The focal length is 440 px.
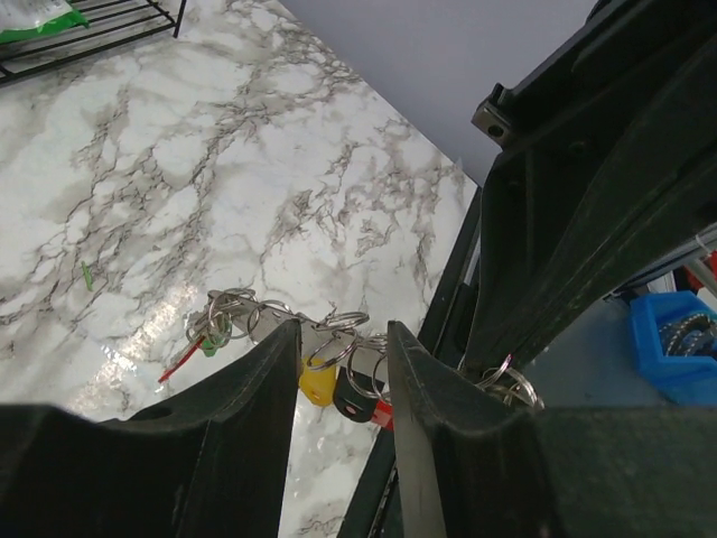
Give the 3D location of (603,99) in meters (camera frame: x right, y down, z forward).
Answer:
(0.072, -0.052, 0.130)

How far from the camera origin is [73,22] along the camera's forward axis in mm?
378

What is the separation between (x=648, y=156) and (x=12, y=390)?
0.376m

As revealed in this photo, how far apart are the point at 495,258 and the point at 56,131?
1.387 ft

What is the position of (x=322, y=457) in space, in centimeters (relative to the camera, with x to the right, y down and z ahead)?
(-3.5, 16.4, 39.0)

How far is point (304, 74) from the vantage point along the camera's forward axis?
64.9 cm

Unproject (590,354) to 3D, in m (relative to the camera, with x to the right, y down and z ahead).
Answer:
(0.375, 0.131, 0.712)

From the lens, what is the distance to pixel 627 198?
0.121m

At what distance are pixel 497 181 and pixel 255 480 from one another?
0.136 m

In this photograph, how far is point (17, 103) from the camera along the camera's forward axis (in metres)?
0.389

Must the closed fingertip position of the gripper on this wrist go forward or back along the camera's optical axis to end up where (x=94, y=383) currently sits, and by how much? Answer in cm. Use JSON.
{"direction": "forward", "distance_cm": 17.2}

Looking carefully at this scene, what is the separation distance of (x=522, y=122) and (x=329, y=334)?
0.110m

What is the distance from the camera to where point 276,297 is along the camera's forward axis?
44.3 cm

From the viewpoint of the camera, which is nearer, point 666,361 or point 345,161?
point 345,161

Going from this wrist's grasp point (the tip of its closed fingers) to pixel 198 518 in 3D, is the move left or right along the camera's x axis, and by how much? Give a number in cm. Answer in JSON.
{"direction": "left", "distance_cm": 1.7}

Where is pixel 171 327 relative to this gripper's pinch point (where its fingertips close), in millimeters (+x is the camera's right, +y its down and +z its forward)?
(-155, 27, 223)

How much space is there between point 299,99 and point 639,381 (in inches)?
28.44

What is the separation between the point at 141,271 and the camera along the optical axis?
38.0 cm

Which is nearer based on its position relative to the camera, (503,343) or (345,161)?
(503,343)

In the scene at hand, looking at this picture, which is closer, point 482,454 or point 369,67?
point 482,454

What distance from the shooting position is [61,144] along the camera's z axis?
393 millimetres

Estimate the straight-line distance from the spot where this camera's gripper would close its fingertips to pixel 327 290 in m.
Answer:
0.336

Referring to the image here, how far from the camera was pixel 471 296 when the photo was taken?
618 mm

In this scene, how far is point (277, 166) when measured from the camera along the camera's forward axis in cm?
53.0

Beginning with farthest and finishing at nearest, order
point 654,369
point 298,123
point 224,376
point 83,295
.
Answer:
point 654,369 > point 298,123 > point 83,295 > point 224,376

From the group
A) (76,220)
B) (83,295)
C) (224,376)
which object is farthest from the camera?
(76,220)

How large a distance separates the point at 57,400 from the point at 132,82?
34.1cm
